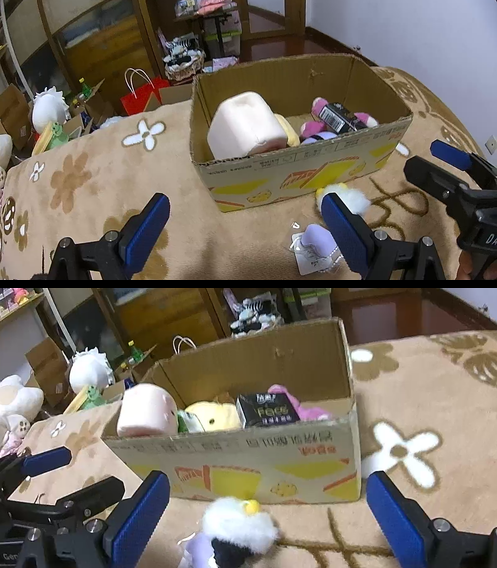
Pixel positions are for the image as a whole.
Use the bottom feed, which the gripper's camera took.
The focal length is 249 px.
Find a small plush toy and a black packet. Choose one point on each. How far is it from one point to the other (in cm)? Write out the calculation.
Small plush toy: pixel (239, 532), depth ≈ 16.9 cm
Black packet: pixel (269, 410), depth ≈ 20.8 cm
Offset in the image plane ≈ 9.5 cm
Depth offset = 20.8 - 16.9 = 3.9 cm
Total distance = √(offset in the image plane² + depth offset²) = √(9.5² + 3.9²) = 10.3 cm
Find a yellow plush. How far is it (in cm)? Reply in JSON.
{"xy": [214, 416], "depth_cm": 27.4}
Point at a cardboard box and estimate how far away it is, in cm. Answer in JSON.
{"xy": [253, 462], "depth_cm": 18.0}
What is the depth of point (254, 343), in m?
0.274
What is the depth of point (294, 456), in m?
0.167
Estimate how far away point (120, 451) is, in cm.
21.6
